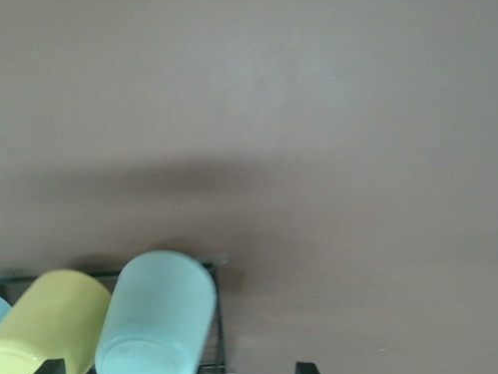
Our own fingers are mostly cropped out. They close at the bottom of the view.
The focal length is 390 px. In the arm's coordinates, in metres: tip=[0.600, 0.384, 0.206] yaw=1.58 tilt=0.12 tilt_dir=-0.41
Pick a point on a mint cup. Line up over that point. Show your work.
Mint cup: at (155, 326)
Where the gripper would land: (199, 288)
Offset right in the image ≈ -0.021 m
Offset up in the image ≈ -0.006 m
Image right, in the arm's axes = (cos(yaw), sin(yaw)) = (cos(1.58), sin(1.58)) = (-0.009, 1.000)
Image up, in the arm's axes = (-sin(yaw), cos(yaw)) = (-1.000, -0.009)
Move = offset right * image right + offset up * image up = -0.021 * (-0.009, 1.000) + (-0.006) * (-1.000, -0.009) = (0.006, -0.021) m
Goal = tip + move = (0.600, 0.384) + (0.006, -0.021) = (0.606, 0.363) m
Length of the move = sqrt(0.006^2 + (-0.021)^2) = 0.022 m
Lined up before the move (within 0.02 m)? 0.022 >= 0.02, so no
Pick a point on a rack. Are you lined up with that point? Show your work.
Rack: at (217, 373)
Where the gripper would land: (199, 288)
Offset right in the image ≈ 0.010 m
Offset up in the image ≈ -0.133 m
Image right, in the arm's axes = (cos(yaw), sin(yaw)) = (cos(1.58), sin(1.58)) = (-0.009, 1.000)
Image up, in the arm's axes = (-sin(yaw), cos(yaw)) = (-1.000, -0.009)
Move = offset right * image right + offset up * image up = 0.010 * (-0.009, 1.000) + (-0.133) * (-1.000, -0.009) = (0.133, 0.011) m
Goal = tip + move = (0.600, 0.384) + (0.133, 0.011) = (0.733, 0.395) m
Length of the move = sqrt(0.133^2 + 0.011^2) = 0.133 m
Lined up (within 0.02 m)? 0.133 >= 0.02, so no
